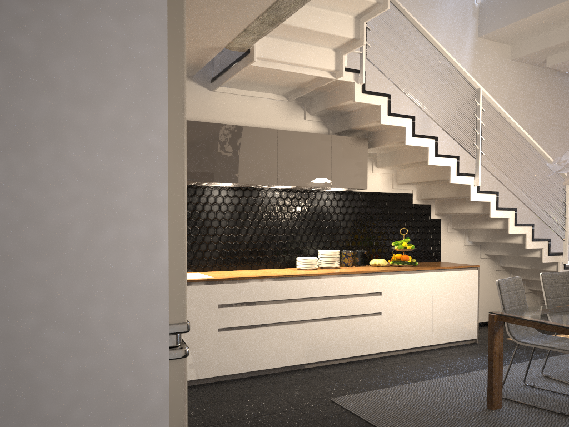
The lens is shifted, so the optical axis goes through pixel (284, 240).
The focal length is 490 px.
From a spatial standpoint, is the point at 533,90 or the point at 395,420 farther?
the point at 533,90

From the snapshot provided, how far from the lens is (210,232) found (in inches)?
186

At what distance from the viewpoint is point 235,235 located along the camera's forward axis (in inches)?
191

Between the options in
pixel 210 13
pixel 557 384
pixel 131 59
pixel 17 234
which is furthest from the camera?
pixel 557 384

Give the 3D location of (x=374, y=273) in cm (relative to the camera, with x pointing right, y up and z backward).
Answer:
(90, -33, -492)

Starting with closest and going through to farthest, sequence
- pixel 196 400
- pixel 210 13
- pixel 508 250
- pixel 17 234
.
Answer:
pixel 17 234, pixel 210 13, pixel 196 400, pixel 508 250

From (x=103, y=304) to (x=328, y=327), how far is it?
4316 mm

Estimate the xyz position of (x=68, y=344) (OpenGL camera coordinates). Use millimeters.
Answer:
(-196, -94, -448)

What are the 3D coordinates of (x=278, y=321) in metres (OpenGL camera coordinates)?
(-0.05, -0.72, -4.42)

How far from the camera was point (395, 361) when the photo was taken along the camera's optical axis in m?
4.83

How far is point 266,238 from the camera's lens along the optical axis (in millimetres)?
4997

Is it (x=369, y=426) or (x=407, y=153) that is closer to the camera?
(x=369, y=426)

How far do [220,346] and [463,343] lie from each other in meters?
2.90

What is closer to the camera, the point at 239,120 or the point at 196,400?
the point at 196,400

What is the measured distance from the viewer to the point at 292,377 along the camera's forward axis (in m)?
4.32

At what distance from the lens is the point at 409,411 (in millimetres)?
3527

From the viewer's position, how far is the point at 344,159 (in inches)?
196

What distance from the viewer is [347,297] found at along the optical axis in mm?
4777

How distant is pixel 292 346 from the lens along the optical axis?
4.49m

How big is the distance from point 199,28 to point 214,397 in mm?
2737

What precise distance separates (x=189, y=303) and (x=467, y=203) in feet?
11.0

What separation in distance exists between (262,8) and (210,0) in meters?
0.34

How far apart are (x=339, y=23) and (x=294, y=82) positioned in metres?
0.81
